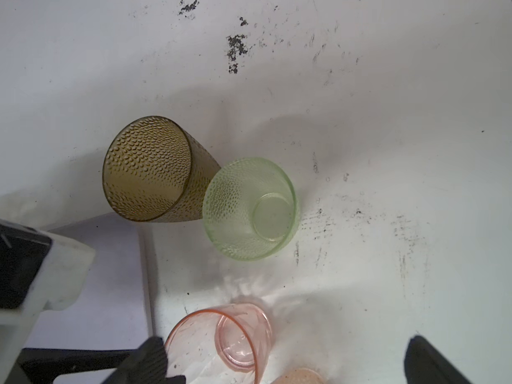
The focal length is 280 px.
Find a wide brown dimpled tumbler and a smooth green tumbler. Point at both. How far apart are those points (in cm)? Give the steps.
Wide brown dimpled tumbler: at (160, 169), depth ≈ 27.2 cm
Smooth green tumbler: at (250, 210), depth ≈ 28.5 cm
Offset in the image plane ≈ 9.2 cm
Depth offset = 28.5 - 27.2 = 1.3 cm
Distance = √(offset in the image plane² + depth offset²) = √(9.2² + 1.3²) = 9.3 cm
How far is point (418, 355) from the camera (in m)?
0.09
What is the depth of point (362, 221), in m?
0.27
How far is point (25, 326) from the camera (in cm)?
12.4
